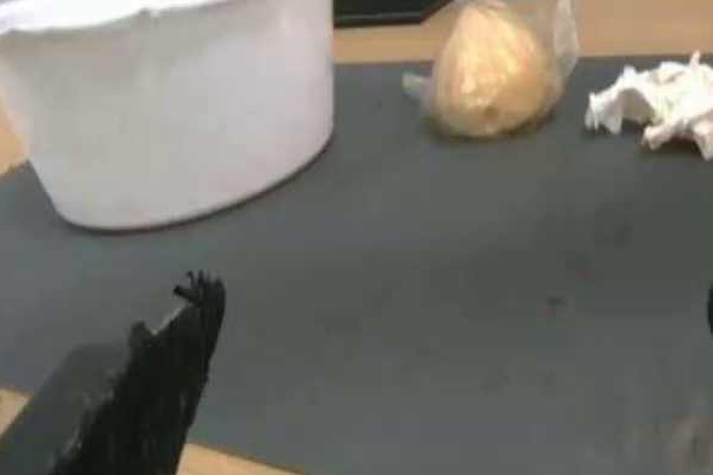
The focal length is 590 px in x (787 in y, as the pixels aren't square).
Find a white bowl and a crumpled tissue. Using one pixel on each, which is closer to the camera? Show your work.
White bowl: at (167, 93), depth ≈ 30.7 cm
Crumpled tissue: at (676, 100), depth ≈ 34.1 cm
Comparison: 30.7 < 34.1
Answer: white bowl
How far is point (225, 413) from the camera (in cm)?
23.4
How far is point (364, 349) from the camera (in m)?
0.252
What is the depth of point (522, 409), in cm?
21.4
